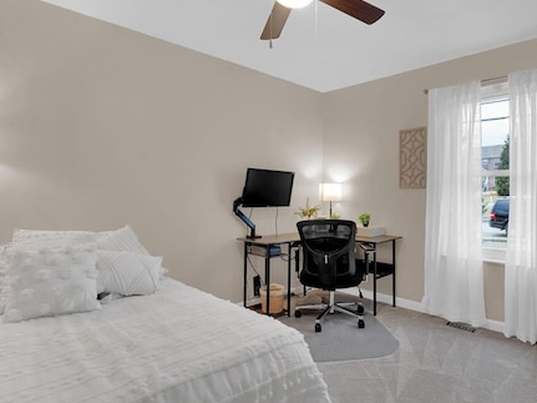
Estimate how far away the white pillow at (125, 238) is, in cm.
266.8
